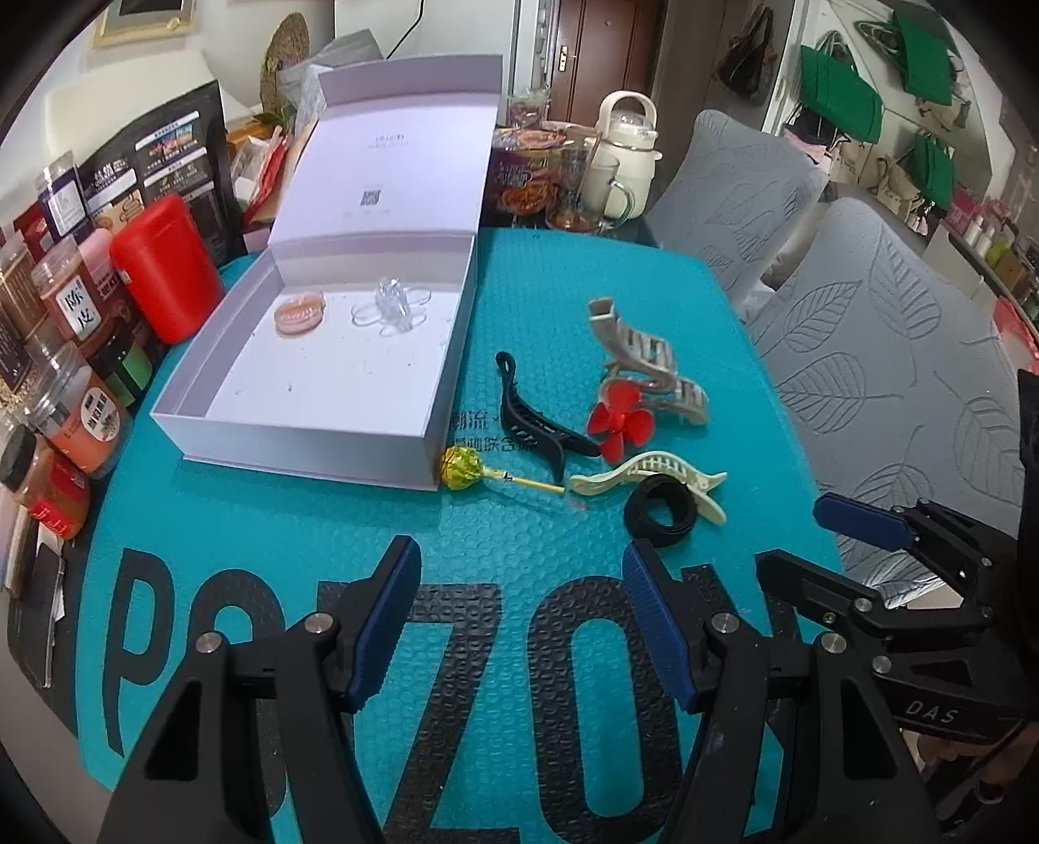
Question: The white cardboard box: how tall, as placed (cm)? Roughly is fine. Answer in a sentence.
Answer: As it sits, the white cardboard box is 15 cm tall.

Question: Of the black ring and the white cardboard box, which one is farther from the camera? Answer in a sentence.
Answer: From the camera's viewpoint, the farther of the white cardboard box and the black ring is the white cardboard box.

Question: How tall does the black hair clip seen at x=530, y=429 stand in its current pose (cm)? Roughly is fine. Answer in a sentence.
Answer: In this pose, the height of the black hair clip seen at x=530, y=429 is 2 cm.

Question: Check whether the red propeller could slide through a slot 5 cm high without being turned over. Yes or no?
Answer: yes

